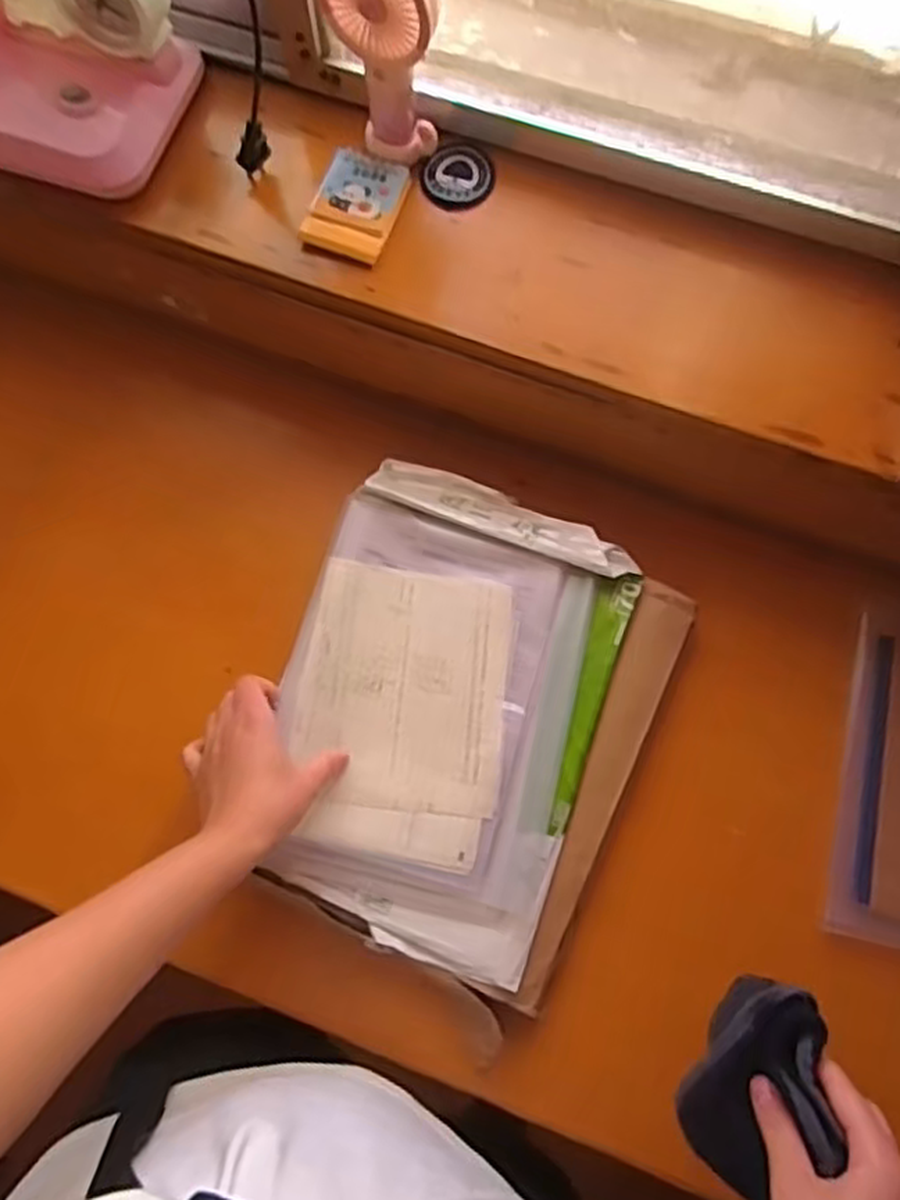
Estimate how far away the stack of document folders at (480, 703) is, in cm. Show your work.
Edge pixels: (550, 516), (378, 945)
True span ≈ 35.1 cm
Span in pixels = √((550 - 378)² + (945 - 516)²) = 462 px
Focal length ≈ 820 px
Depth = focal length · true span / span in pixels = 820 · 35.1 / 462 = 62.3 cm
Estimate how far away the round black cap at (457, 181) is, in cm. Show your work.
Edge pixels: (419, 176), (495, 176)
True span ≈ 6.1 cm
Span in pixels = 495 - 419 = 76 px
Depth = focal length · true span / span in pixels = 820 · 6.1 / 76 = 65.8 cm
